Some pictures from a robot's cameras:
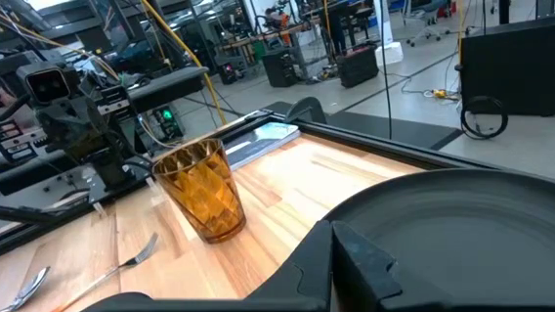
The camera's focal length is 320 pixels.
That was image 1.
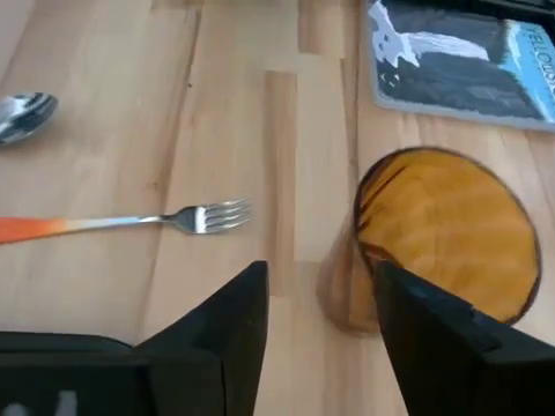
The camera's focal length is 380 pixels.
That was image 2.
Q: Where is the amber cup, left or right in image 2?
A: right
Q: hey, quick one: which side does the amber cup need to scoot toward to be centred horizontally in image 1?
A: right
